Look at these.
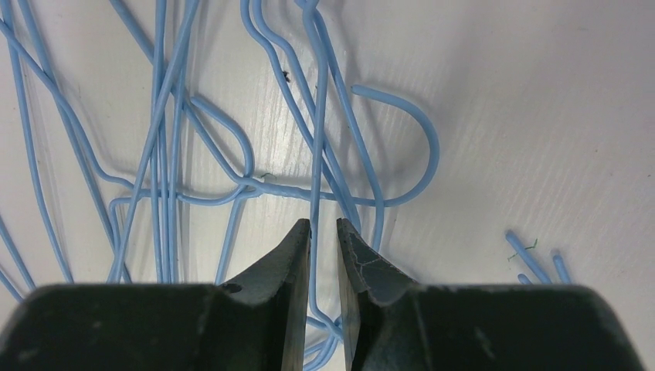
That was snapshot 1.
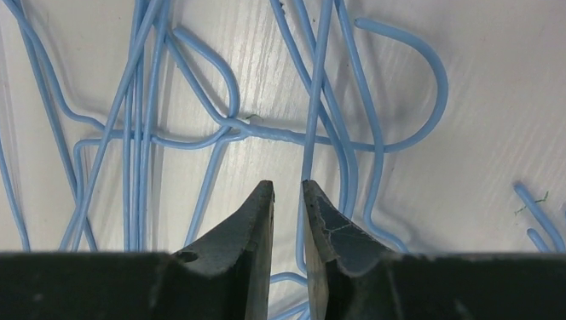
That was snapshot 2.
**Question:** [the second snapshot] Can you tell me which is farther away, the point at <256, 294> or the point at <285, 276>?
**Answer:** The point at <285, 276>

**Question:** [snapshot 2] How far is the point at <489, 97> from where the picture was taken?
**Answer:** 14.8 cm

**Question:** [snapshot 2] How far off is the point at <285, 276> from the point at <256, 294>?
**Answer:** 14.5 cm

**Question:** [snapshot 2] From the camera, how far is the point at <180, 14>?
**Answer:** 17.1 cm

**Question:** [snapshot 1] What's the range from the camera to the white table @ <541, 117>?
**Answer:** 13.6 cm

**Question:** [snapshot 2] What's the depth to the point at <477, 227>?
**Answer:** 17.2 cm

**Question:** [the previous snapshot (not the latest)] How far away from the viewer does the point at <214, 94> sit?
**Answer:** 17.0 cm

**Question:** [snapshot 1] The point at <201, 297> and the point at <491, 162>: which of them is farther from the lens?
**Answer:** The point at <491, 162>

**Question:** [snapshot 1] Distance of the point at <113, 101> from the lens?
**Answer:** 18.8 cm

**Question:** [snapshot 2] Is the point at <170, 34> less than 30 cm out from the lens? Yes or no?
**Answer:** Yes

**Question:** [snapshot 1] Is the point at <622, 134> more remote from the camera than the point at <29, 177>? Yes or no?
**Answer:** No

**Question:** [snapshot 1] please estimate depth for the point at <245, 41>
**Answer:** 15.6 cm

